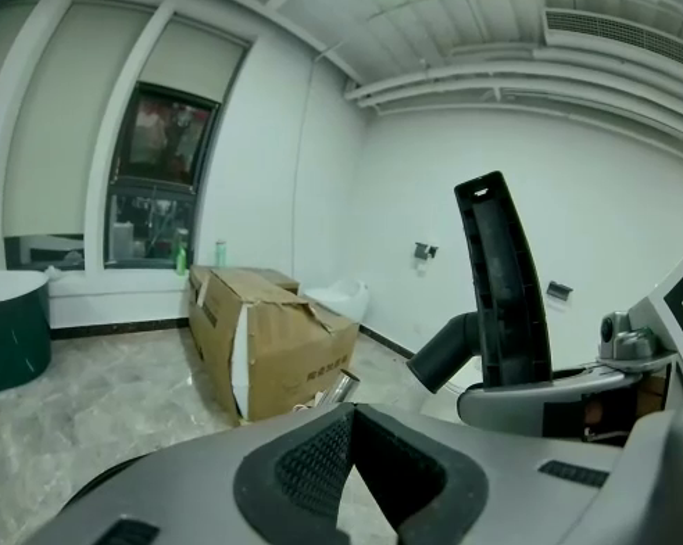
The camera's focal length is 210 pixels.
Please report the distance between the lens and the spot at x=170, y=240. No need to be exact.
1.5 m

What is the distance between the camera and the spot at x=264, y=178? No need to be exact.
1.7 m

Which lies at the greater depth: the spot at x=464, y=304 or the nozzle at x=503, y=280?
the spot at x=464, y=304

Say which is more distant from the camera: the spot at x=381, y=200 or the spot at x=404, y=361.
the spot at x=381, y=200

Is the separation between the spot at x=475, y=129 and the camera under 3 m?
yep

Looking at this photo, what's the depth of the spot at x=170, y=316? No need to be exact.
1.4 m

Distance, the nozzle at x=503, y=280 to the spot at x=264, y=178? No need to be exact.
1.9 m

